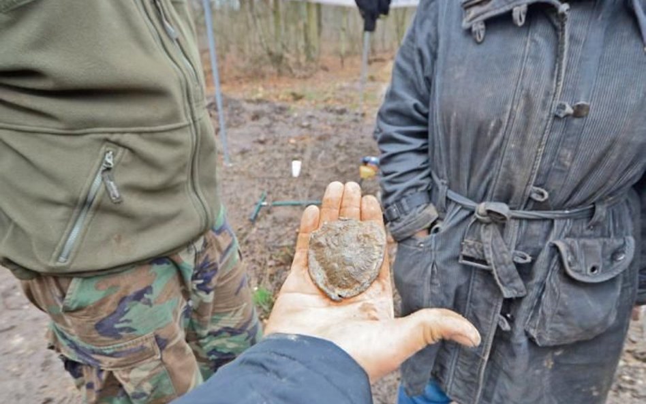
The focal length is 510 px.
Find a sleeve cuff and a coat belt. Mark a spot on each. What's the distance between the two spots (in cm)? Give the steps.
Sleeve cuff: at (413, 222), depth: about 92.0 cm
Coat belt: at (497, 223), depth: about 83.7 cm
Offset across the image: about 12.3 cm
Depth offset = 92.0 - 83.7 = 8.3 cm
Distance = sqrt(offset across the image^2 + depth offset^2) = sqrt(12.3^2 + 8.3^2) = 14.8 cm
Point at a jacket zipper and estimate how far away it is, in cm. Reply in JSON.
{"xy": [89, 202], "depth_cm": 76.6}
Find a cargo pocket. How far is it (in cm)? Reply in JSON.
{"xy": [580, 291], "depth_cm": 80.9}
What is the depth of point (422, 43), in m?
0.895
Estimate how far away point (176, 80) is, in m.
0.834
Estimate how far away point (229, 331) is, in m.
1.102
